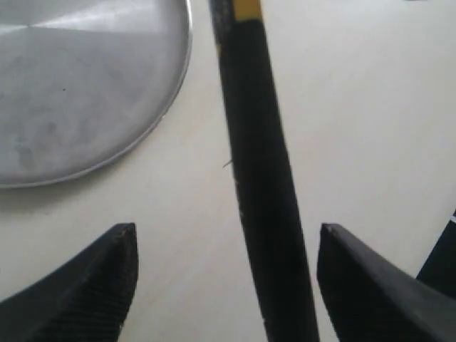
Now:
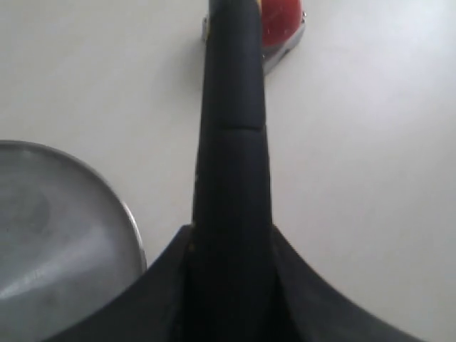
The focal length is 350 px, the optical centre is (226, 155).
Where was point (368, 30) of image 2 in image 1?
out of view
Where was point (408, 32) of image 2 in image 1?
out of view
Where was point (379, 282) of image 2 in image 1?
[375, 54]
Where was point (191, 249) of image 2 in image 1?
on the gripper
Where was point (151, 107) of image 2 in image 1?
out of view
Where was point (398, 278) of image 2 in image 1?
[390, 53]
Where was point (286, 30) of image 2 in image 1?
out of view
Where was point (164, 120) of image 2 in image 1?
out of view
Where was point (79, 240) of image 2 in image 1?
out of view
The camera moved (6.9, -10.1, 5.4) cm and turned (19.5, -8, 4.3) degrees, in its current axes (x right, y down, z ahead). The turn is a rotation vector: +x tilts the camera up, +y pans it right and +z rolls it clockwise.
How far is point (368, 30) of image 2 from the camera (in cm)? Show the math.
In image 1: out of view, so can't triangulate
Depth by eye ≈ 41.5 cm
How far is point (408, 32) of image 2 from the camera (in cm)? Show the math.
In image 1: out of view, so can't triangulate
Depth by eye ≈ 41.8 cm
